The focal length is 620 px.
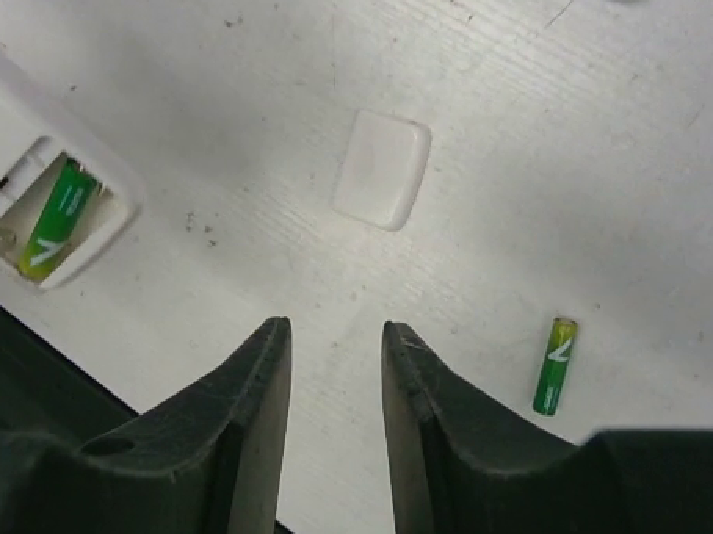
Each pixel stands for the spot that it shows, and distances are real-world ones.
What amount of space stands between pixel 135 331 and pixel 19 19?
18.1 centimetres

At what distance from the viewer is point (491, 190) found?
27.2 centimetres

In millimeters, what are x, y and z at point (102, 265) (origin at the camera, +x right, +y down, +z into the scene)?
(-141, -1, 340)

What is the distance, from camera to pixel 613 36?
247 millimetres

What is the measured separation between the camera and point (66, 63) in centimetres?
32.2

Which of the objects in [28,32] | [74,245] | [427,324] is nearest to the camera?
[74,245]

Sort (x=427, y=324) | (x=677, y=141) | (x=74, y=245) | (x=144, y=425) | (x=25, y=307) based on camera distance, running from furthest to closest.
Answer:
(x=25, y=307) → (x=427, y=324) → (x=677, y=141) → (x=74, y=245) → (x=144, y=425)

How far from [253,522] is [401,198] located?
206 mm

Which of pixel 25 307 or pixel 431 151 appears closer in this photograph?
pixel 431 151

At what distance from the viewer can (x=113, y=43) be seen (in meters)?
0.312

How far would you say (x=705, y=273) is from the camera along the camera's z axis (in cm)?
25.3

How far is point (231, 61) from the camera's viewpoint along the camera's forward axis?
0.296 meters

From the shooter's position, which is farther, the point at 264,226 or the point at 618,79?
the point at 264,226

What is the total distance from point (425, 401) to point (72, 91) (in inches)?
12.00

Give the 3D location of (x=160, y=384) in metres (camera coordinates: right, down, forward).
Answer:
(-0.109, 0.066, 0.343)

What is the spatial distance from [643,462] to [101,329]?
1.163ft

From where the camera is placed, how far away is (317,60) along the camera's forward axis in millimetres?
283

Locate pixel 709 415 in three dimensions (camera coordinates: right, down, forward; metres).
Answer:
(0.150, 0.063, 0.263)

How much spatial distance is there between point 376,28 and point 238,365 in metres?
0.207

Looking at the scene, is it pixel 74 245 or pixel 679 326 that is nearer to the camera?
pixel 74 245

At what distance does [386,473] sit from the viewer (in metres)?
0.313

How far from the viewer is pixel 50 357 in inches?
14.27

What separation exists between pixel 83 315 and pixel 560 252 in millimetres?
260
